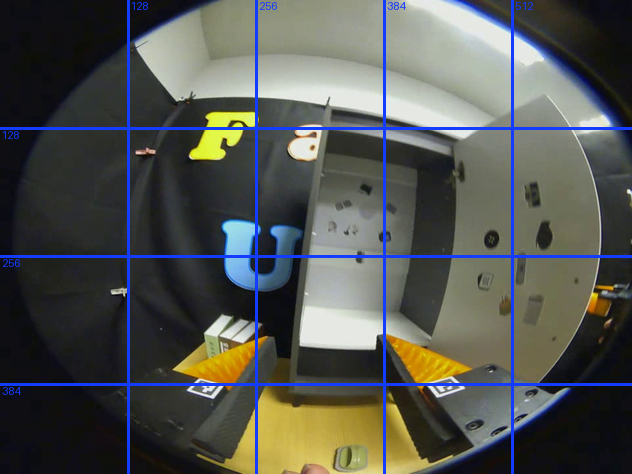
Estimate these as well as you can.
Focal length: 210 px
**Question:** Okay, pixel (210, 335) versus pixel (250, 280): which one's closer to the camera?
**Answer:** pixel (210, 335)

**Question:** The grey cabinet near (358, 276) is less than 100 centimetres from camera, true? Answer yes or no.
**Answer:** Yes

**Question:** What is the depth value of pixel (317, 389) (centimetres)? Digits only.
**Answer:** 44.0

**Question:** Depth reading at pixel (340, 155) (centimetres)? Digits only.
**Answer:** 73.4

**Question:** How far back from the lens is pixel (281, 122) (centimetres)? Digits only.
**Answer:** 82.7

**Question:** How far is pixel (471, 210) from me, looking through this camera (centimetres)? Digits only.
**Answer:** 39.0

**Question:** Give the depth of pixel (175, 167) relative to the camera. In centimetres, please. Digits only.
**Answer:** 73.8

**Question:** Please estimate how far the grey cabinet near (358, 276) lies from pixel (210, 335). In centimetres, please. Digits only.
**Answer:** 53.6

